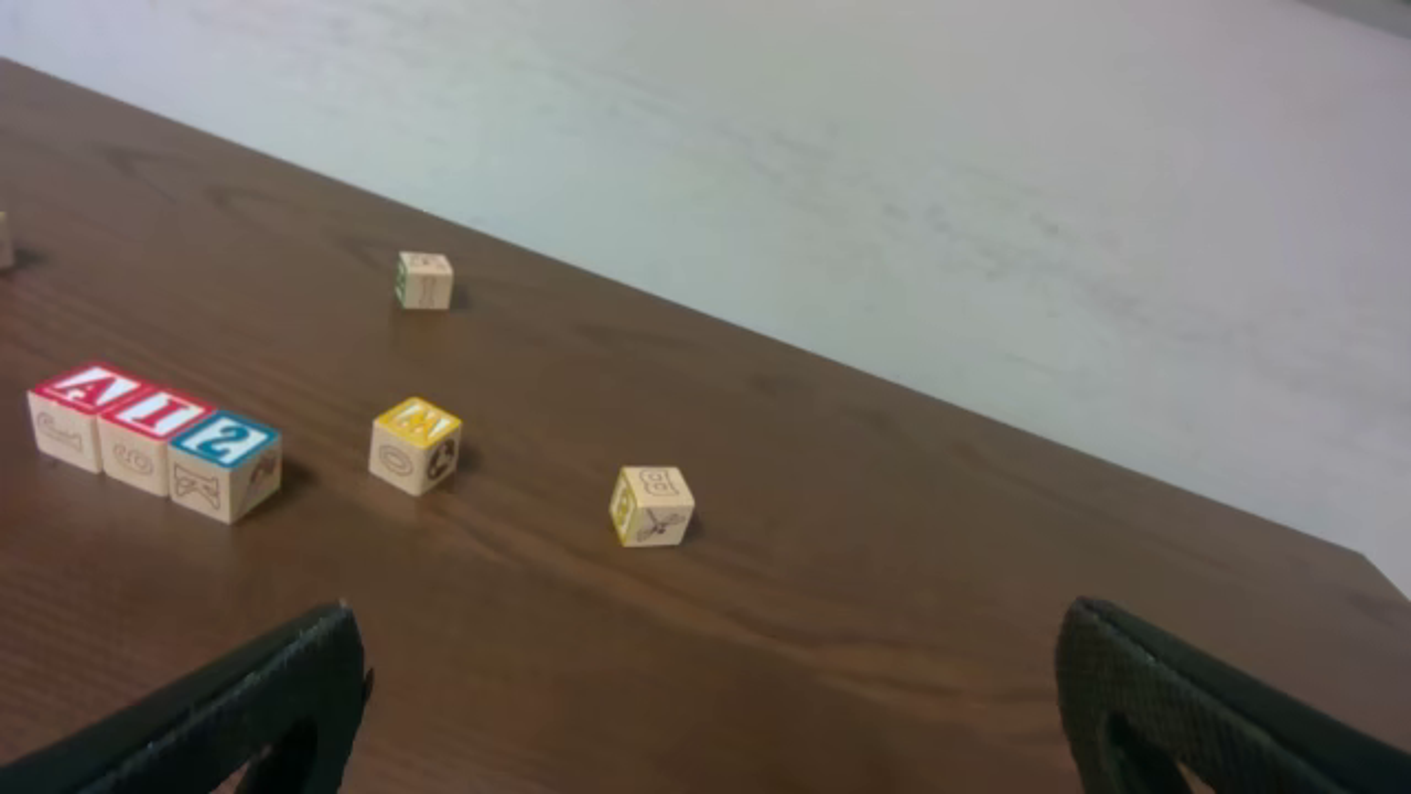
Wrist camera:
- Give the depth of the block at (413, 455) relative to the camera. (in m) Tell me briefly.
- In this image, the depth of the block at (413, 455) is roughly 0.331 m.
- How wide does the hand have to open to take the block at (413, 455) in m? Tell me briefly.
- To fit around the block at (413, 455), the fingers should spread 0.043 m.
